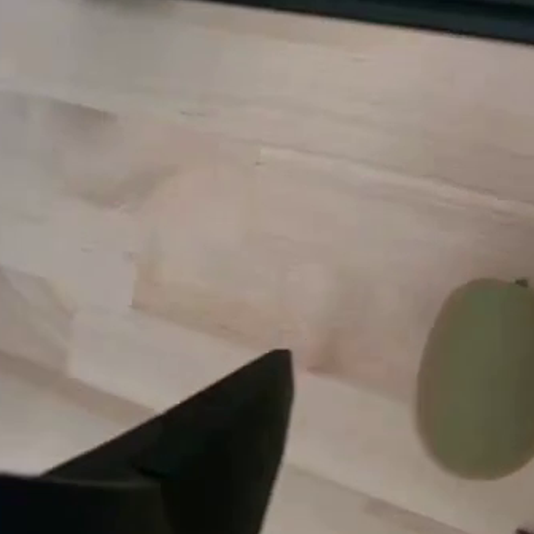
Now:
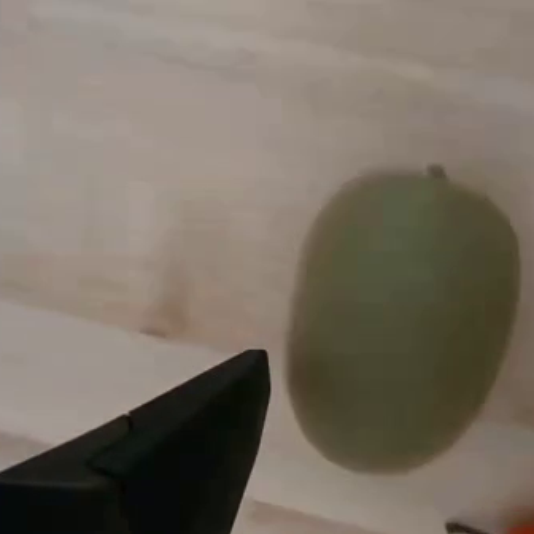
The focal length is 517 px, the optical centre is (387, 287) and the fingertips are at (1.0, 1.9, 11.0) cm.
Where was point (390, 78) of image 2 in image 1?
[500, 210]
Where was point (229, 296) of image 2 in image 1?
[373, 349]
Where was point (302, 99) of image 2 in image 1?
[438, 219]
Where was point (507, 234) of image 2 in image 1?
out of view
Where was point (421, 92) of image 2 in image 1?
[520, 223]
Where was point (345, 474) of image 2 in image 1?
[443, 482]
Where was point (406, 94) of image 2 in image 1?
[509, 223]
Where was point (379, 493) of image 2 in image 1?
[468, 497]
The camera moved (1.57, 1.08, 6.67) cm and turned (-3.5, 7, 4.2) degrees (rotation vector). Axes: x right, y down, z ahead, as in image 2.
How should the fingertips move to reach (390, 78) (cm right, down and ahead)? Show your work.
Match in image 1: (500, 210)
Lens distortion: small
Without the rotation = (500, 210) rotated by (3.5, -7, -4.2) degrees = (429, 173)
Shift in y = 173 - 78 = 95 px
Pixels from centre = 173 - 287 = -114 px
Depth = (focal length * move down - pixels from centre * move ahead) / shift = (517 * 1.08 - (-114) * 6.67) / 95 = (558.36 - (-760.38)) / 95 = 1318.74 / 95 = 13.9 cm
Right of the camera = (x - centre x) * depth / focal length = (390 - 387) * 13.9 / 517 = 0.1 cm
Down from the camera = (y - centre y) * depth / focal length = (78 - 287) * 13.9 / 517 = -5.6 cm
From the fingertips = (right, down, depth) - fingertips = (0.1, -5.6, 13.9) - (1.0, 1.9, 11.0) = (-0.9, -7.5, 2.9) cm
If I closed now, would that point be between the fingertips? no
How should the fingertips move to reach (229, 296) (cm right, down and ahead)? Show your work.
Match in image 1: (373, 349)
Lens distortion: small
Without the rotation = (373, 349) rotated by (3.5, -7, -4.2) degrees = (313, 321)
Shift in x = 313 - 229 = 84 px
Pixels from centre = 313 - 387 = -74 px
Depth = (focal length * move right - pixels from centre * move ahead) / shift = (517 * 1.57 - (-74) * 6.67) / 84 = (811.69 - (-493.58)) / 84 = 1305.27 / 84 = 15.5 cm
Right of the camera = (x - centre x) * depth / focal length = (229 - 387) * 15.5 / 517 = -4.7 cm
Down from the camera = (y - centre y) * depth / focal length = (296 - 287) * 15.5 / 517 = 0.3 cm
From the fingertips = (right, down, depth) - fingertips = (-4.7, 0.3, 15.5) - (1.0, 1.9, 11.0) = (-5.7, -1.6, 4.5) cm
If I closed now, would that point be between the fingertips? no
